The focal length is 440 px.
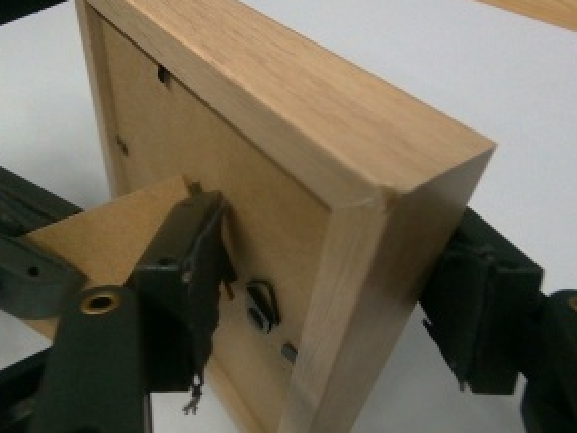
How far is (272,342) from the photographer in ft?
0.32

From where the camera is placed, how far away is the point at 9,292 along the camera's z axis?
12.1cm

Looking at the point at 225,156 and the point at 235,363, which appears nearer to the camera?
the point at 225,156

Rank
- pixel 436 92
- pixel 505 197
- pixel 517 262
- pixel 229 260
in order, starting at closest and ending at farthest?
pixel 517 262 < pixel 229 260 < pixel 505 197 < pixel 436 92

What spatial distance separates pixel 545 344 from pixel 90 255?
11.6cm

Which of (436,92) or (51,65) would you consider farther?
(51,65)

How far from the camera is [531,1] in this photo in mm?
360

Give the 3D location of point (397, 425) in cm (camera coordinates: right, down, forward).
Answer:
(3.6, 7.0, 14.9)

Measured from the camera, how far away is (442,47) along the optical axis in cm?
29.2

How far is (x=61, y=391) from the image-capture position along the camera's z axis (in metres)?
0.05

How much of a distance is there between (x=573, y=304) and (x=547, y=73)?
0.25 m

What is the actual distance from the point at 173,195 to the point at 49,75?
0.27 m

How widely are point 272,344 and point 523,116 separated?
211 mm

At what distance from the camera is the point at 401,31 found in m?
0.31

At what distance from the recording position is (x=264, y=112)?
0.222 ft

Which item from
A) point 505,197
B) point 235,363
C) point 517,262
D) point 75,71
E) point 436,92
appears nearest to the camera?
point 517,262

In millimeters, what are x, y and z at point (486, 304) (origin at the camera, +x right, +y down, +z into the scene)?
(32, 14, 72)

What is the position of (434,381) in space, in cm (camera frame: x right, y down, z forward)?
(5.1, 5.8, 15.7)

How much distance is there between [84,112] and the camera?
0.28 m

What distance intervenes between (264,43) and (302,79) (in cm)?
1.6

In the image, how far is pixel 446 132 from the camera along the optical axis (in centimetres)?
6.7
